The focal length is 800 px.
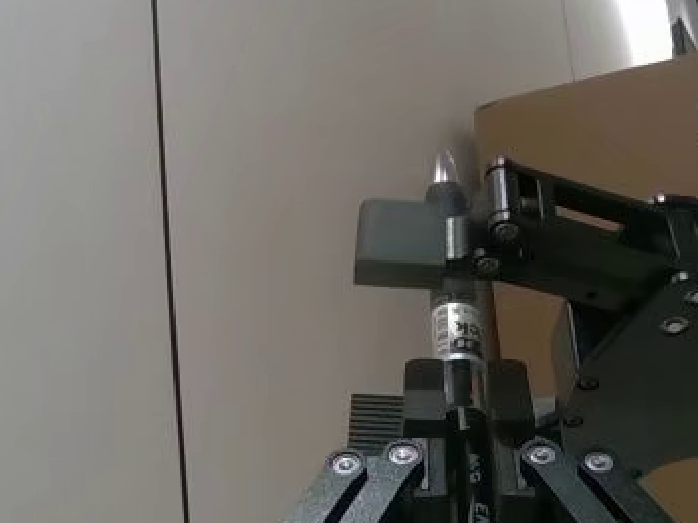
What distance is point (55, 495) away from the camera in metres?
0.391

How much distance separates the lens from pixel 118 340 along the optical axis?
1.419ft

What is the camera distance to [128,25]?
461mm

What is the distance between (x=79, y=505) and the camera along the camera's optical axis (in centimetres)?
40.2

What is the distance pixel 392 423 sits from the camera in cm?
16.6

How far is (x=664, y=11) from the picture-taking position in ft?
7.553

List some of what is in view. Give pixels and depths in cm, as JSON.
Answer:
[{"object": "pen", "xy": [458, 324], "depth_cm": 16.8}]

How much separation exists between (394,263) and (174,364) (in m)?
0.330

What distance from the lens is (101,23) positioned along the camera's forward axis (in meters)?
0.445

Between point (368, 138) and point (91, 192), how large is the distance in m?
0.298

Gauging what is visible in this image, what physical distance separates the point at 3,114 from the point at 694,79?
1.914ft

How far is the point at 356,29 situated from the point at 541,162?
233mm

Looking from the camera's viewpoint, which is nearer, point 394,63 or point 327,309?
point 327,309

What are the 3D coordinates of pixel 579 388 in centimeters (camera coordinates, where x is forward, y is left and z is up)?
(17.7, -5.2, -2.9)

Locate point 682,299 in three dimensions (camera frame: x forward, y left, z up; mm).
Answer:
(153, -66, -8)

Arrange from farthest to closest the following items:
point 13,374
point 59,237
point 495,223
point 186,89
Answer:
point 186,89, point 59,237, point 13,374, point 495,223

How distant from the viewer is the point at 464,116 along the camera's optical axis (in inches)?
34.01

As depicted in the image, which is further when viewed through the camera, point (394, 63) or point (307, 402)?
point (394, 63)
